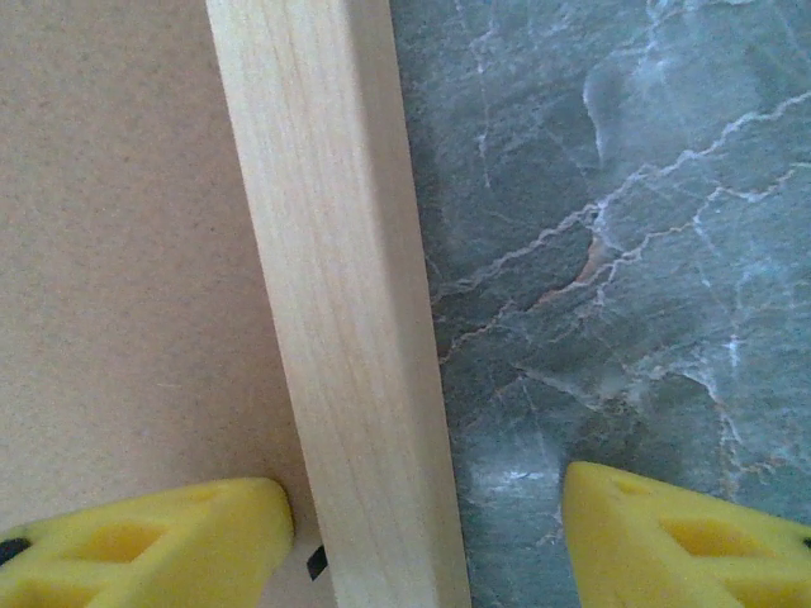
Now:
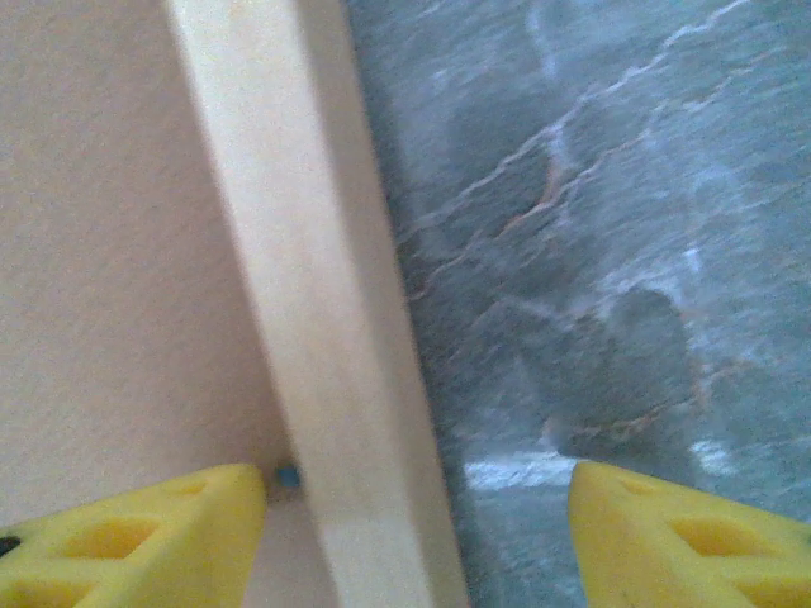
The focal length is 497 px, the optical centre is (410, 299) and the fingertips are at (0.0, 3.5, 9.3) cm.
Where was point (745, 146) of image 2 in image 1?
[803, 242]
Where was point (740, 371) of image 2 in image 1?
[772, 468]
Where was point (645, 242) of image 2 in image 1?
[685, 330]
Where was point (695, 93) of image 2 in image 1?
[753, 183]
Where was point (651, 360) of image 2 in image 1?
[680, 447]
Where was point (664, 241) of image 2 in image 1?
[705, 331]
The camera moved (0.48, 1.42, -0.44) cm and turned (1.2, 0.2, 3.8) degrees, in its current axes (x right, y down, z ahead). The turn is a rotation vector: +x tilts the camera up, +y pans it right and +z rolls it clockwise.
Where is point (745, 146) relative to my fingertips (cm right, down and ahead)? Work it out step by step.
Match in image 1: (803, 242)
Lens distortion: small
Corrected for the turn = (803, 242) rotated by (-1.2, -0.2, -3.8) degrees = (795, 227)
Disparity in y = 227 - 146 = 81 px
Pixels from centre = 227 - 299 = -72 px
Depth = (focal length * move down - pixels from centre * move ahead) / disparity = (497 * 1.42 - (-72) * (-0.44)) / 81 = (705.74 - 31.68) / 81 = 674.06 / 81 = 8.3 cm
Right of the camera = (x - centre x) * depth / focal length = (745 - 410) * 8.3 / 497 = 5.6 cm
Down from the camera = (y - centre y) * depth / focal length = (146 - 299) * 8.3 / 497 = -2.6 cm
From the fingertips = (right, down, depth) - fingertips = (5.6, -2.6, 8.3) - (0.0, 3.5, 9.3) = (5.6, -6.1, -1.0) cm
Between the fingers? no
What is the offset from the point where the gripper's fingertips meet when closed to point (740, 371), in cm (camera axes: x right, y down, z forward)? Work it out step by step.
Match in image 1: (772, 468)
Lens distortion: small
Corrected for the turn = (772, 468) rotated by (-1.2, -0.2, -3.8) degrees = (783, 455)
Disparity in y = 455 - 371 = 84 px
Pixels from centre = 455 - 299 = 156 px
Depth = (focal length * move down - pixels from centre * move ahead) / disparity = (497 * 1.42 - 156 * (-0.44)) / 84 = (705.74 - (-68.64)) / 84 = 774.38 / 84 = 9.2 cm
Right of the camera = (x - centre x) * depth / focal length = (740 - 410) * 9.2 / 497 = 6.1 cm
Down from the camera = (y - centre y) * depth / focal length = (371 - 299) * 9.2 / 497 = 1.3 cm
From the fingertips = (right, down, depth) - fingertips = (6.1, 1.3, 9.2) - (0.0, 3.5, 9.3) = (6.1, -2.2, -0.1) cm
Between the fingers? no
